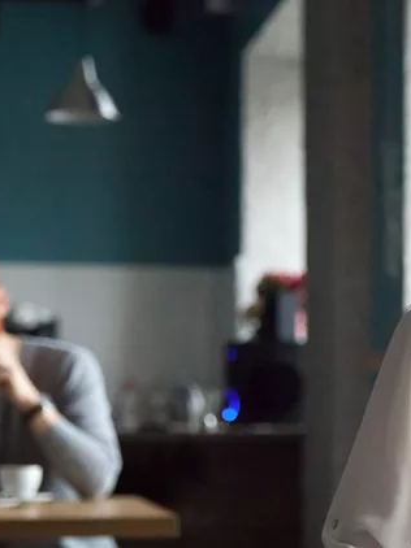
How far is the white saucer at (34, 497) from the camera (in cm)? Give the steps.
Edge pixels: (11, 495), (52, 494)
Real size ≈ 9.7 cm
Size in pixels = √((52 - 11)² + (495 - 494)²) = 41 px
Focal length ≈ 1430 px
Distance = focal length · real size / size in pixels = 1430 · 9.7 / 41 = 338.3 cm
